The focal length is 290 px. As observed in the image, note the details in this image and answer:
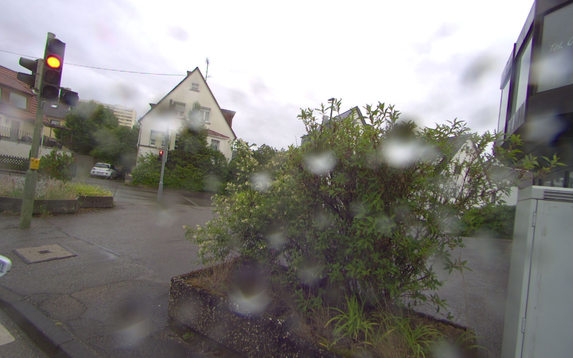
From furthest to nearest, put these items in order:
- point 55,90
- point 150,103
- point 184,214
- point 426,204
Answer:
point 150,103, point 184,214, point 55,90, point 426,204

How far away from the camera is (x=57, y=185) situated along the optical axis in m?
7.09

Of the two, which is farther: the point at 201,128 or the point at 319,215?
the point at 201,128

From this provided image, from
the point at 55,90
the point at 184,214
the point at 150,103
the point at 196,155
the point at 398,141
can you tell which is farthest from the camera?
the point at 150,103

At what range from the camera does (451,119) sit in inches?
95.9

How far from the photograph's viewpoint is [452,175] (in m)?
2.35

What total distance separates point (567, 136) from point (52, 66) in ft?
37.6

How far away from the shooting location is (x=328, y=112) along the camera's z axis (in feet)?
8.31

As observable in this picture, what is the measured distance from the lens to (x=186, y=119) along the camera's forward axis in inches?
1066

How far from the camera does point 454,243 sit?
209 cm

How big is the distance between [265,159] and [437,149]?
38.0m

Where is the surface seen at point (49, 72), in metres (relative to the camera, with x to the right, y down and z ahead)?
(-4.32, -2.00, 5.34)

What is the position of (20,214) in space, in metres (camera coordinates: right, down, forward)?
(-5.75, 0.56, 6.32)

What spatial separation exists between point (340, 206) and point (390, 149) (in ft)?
2.15

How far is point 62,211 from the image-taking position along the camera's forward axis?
6.87 metres

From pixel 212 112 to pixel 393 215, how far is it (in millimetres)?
27771

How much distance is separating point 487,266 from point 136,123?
110 ft

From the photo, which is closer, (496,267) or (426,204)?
(426,204)

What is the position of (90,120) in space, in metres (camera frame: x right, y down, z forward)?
(-24.52, -7.97, 36.64)

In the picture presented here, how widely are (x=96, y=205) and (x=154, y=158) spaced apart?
17.0 metres

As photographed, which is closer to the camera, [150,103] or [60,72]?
[60,72]

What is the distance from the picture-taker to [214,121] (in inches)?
1098

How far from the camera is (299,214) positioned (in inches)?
125
